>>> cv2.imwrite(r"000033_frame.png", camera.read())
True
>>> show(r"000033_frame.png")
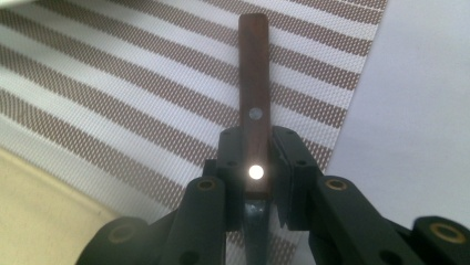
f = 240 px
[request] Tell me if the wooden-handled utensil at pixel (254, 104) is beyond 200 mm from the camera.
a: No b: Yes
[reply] a
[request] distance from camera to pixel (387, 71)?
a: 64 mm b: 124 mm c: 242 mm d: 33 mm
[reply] b
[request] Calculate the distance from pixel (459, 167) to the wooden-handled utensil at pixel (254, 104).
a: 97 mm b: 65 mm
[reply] a
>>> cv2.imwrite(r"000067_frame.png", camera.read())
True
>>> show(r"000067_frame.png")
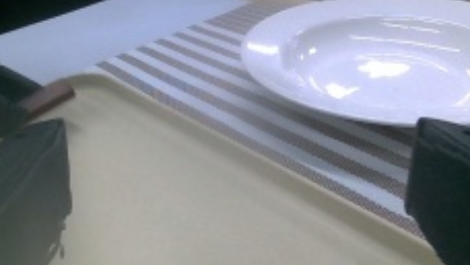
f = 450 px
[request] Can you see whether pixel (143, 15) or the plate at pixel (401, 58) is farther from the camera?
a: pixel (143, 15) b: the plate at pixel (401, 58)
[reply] a
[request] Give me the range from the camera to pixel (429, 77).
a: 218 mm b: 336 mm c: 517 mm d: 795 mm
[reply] b
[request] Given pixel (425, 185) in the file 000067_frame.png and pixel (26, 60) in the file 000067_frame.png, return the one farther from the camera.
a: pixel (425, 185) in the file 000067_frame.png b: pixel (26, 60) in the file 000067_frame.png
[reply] b
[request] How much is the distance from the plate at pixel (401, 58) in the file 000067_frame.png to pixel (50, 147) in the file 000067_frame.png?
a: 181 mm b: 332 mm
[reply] b
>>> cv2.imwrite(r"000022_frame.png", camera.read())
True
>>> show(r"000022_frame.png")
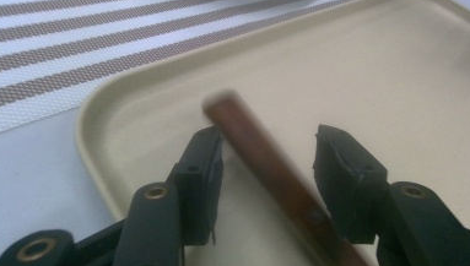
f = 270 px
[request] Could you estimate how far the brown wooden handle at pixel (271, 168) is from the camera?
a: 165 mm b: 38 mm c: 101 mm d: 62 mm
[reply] c
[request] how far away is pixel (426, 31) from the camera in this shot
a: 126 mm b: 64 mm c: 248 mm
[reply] c
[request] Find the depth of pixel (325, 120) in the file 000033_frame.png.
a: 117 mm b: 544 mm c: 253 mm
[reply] a
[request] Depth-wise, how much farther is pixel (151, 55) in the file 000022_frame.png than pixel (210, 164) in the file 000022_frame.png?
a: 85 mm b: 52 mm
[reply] a
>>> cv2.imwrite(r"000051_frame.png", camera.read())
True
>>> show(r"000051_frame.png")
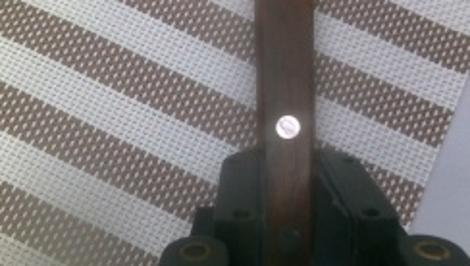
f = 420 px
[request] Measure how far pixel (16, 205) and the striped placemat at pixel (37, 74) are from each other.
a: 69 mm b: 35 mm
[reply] b
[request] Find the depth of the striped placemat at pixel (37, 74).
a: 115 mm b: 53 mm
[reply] a
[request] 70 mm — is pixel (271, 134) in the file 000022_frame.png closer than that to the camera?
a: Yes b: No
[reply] b
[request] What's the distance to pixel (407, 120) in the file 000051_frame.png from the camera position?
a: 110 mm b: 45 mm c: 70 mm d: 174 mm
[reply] a
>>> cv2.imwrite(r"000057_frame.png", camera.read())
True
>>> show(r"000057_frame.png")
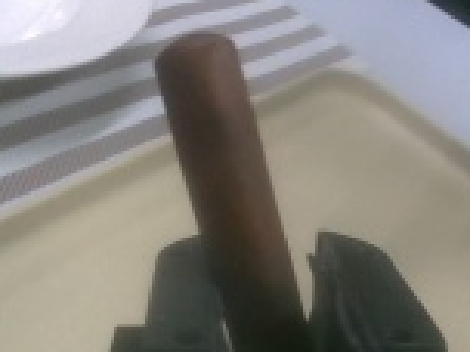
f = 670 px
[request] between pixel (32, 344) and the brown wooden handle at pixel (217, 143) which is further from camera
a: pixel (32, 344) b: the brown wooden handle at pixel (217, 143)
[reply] a
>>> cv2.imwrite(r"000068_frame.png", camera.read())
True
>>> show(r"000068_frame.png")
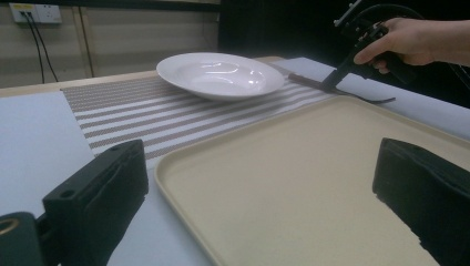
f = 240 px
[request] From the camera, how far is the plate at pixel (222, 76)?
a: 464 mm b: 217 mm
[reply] a
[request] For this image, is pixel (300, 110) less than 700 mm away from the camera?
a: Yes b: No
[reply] a
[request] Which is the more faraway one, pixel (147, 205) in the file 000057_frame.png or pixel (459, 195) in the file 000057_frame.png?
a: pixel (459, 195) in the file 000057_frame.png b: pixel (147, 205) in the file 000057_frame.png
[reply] a
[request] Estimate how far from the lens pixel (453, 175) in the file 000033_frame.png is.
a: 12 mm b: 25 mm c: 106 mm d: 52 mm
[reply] c
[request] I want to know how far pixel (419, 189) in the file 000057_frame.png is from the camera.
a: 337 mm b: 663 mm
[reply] a
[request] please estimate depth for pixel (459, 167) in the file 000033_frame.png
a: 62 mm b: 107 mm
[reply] b
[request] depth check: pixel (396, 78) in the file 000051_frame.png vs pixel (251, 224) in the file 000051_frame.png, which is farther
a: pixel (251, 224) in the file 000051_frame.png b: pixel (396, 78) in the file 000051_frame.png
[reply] b
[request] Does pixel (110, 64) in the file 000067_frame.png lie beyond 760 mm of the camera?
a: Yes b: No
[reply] b
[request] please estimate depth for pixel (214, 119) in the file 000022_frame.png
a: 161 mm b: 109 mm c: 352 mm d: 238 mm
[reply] b
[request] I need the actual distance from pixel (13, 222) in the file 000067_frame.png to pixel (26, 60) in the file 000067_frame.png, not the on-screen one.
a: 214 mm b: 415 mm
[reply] b
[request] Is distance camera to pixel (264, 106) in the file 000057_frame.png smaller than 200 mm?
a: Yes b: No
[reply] b
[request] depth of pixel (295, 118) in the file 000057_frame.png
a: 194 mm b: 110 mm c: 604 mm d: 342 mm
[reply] d
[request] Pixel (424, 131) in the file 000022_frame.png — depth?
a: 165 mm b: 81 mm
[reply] a
